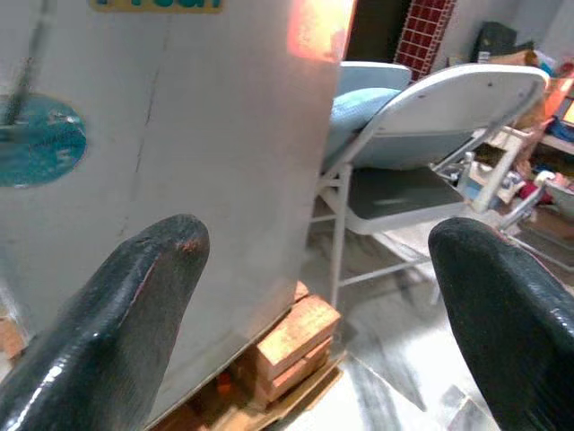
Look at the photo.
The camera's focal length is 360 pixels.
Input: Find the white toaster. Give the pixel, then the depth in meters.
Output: Not in frame.
